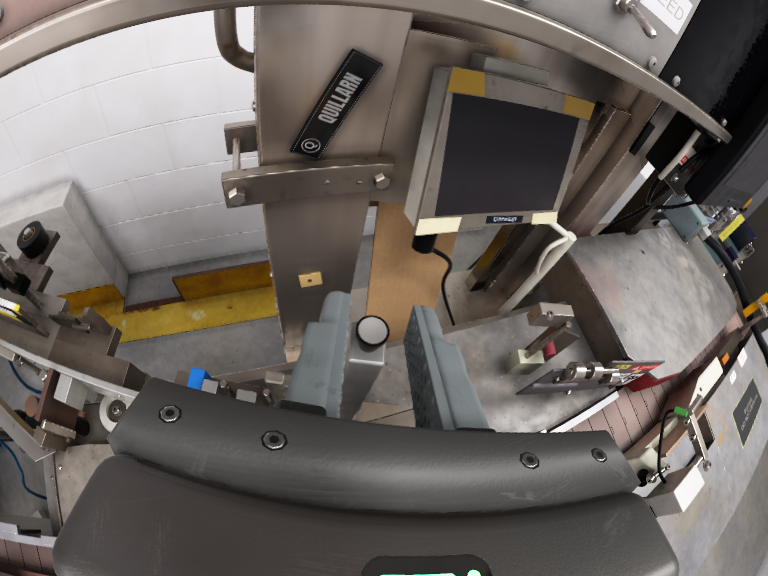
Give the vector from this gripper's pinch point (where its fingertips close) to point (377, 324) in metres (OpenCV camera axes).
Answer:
(-0.001, 0.005, 0.016)

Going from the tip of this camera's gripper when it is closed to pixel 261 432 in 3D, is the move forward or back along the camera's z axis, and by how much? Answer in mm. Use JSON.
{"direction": "back", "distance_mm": 97}

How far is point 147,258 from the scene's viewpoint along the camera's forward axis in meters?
1.305

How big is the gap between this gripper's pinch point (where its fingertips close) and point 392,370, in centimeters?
28.0

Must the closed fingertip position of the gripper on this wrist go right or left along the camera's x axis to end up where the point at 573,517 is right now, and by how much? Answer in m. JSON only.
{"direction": "right", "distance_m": 0.037}

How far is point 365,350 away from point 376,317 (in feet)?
0.059

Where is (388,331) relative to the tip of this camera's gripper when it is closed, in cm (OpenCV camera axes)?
(0.5, 0.8, 1.6)

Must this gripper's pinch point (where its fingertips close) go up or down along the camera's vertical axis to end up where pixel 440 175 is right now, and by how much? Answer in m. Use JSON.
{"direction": "up", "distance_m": 0.108}

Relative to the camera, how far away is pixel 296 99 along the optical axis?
8.97 inches

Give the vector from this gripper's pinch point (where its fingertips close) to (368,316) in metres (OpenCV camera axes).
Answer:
(-0.005, 0.001, 0.018)

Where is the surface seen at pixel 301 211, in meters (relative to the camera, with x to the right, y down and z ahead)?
(-0.084, -0.078, 0.335)

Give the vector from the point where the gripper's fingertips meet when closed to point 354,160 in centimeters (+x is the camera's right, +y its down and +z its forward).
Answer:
(-2.4, -12.8, 13.9)

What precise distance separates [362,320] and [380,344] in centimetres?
1.5

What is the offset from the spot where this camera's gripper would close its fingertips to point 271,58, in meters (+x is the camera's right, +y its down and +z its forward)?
(-0.076, -0.174, 0.040)

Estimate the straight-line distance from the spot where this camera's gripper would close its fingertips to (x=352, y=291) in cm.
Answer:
55.5

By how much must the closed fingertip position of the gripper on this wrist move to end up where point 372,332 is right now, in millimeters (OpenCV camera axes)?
(-3, 8, 13)

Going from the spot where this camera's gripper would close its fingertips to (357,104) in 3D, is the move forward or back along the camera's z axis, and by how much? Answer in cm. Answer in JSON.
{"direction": "forward", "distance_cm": 9.7}

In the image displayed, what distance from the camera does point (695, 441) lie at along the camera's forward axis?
0.243m

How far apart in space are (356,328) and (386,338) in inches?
0.61

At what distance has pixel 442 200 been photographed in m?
0.291
